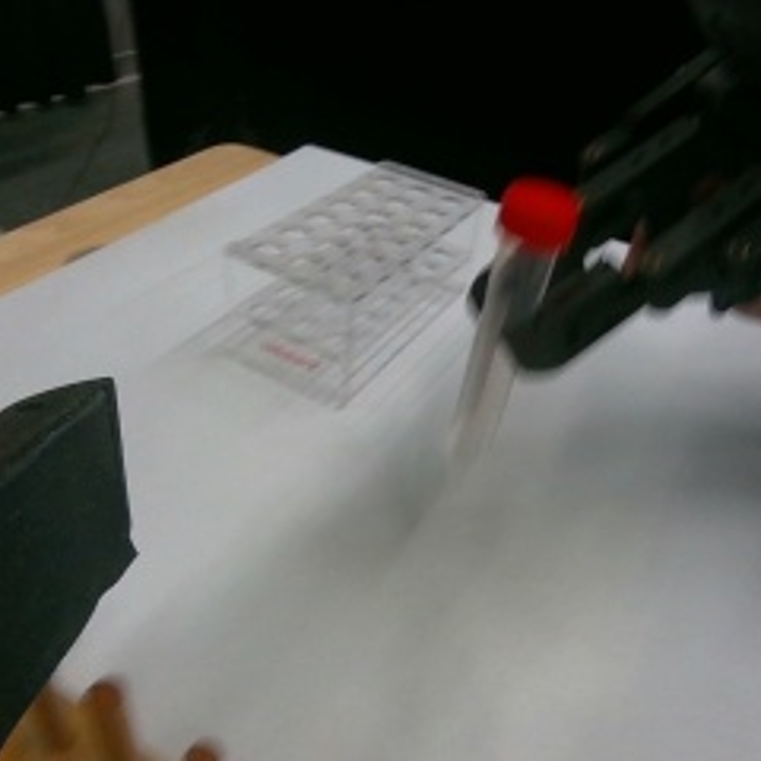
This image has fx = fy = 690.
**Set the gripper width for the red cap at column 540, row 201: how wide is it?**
2.0 centimeters.

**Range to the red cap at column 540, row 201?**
18.2 centimeters.

